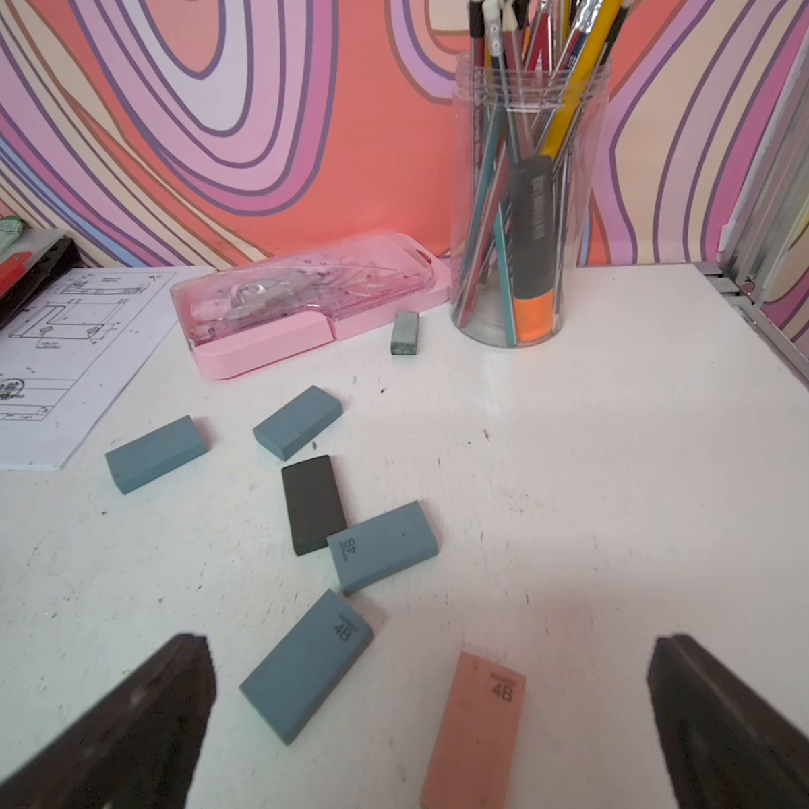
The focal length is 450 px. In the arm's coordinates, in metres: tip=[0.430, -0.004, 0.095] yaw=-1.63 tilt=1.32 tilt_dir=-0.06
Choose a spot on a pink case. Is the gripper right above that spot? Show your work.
Pink case: at (377, 251)
Spot straight below the gripper: (438, 772)
Gap right in the picture ≈ -0.057 m
Gap up in the picture ≈ 0.330 m
Picture right, in the arm's axes = (cos(yaw), sin(yaw)) = (cos(-1.63), sin(-1.63)) = (-0.059, -0.998)
Picture up, in the arm's axes = (-sin(yaw), cos(yaw)) = (0.998, -0.059)
Move = gap right × picture right + gap up × picture up = -0.057 × (-0.059, -0.998) + 0.330 × (0.998, -0.059) = (0.333, 0.037) m
Goal = tip + move = (0.430, -0.004) + (0.333, 0.037) = (0.763, 0.033) m
Length of the move = √(0.333² + 0.037²) = 0.335 m
Lined up (within 0.02 m)? 0.335 ≥ 0.02, so no
